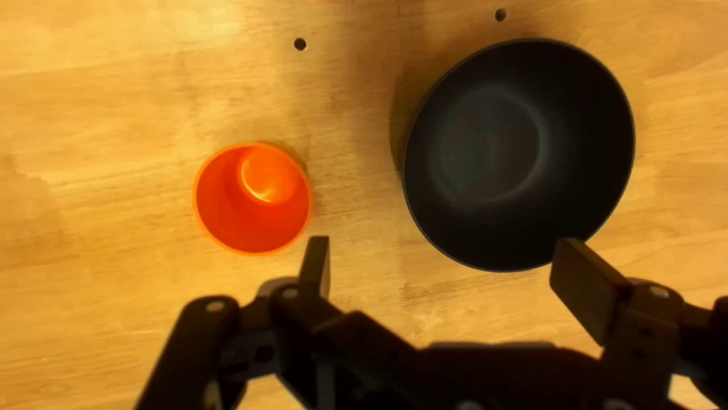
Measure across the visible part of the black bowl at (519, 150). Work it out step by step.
True span ≈ 17.3 cm
Edges: (413, 217), (623, 91)
Apparent span = √((623 - 413)² + (217 - 91)²) = 245 px
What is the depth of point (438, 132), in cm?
34.9
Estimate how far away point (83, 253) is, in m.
0.366
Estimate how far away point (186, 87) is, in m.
0.331
